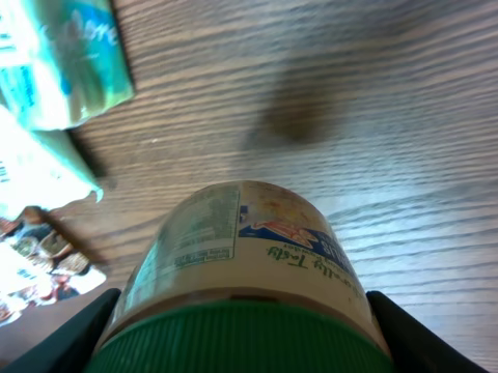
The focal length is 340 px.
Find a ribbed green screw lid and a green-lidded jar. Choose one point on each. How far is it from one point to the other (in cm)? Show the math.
Ribbed green screw lid: at (228, 336), depth ≈ 5.7 cm
Green-lidded jar: at (242, 302), depth ≈ 6.3 cm
Gap across the image ≈ 0.4 cm
Depth gap = 6.3 - 5.7 = 0.6 cm
Total distance = √(gap across the image² + depth gap²) = √(0.4² + 0.6²) = 0.7 cm
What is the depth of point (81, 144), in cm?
20.1
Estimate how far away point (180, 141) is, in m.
0.181
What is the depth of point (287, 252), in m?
0.078
